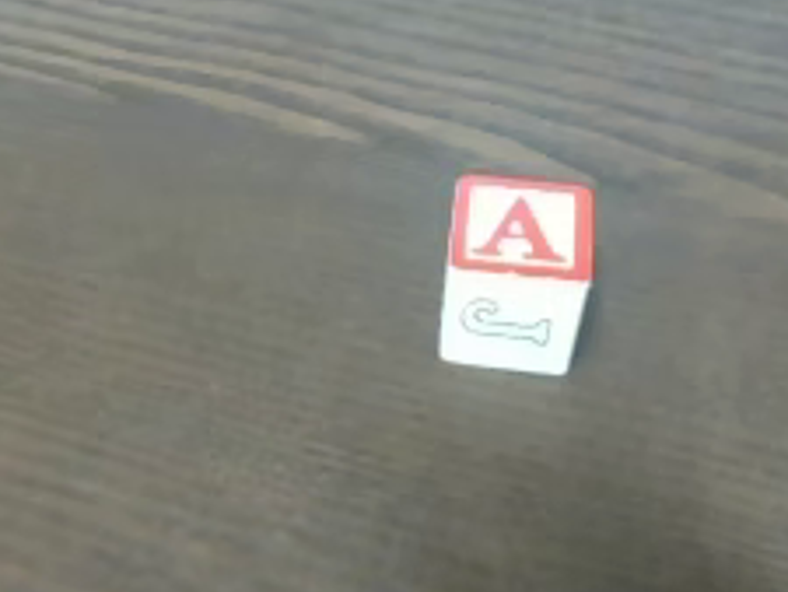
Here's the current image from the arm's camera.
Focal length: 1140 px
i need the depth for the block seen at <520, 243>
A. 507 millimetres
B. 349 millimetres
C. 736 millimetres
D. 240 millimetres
D.
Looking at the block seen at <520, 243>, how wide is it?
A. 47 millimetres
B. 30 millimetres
B.
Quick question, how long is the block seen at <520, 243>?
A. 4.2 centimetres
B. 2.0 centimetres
A.
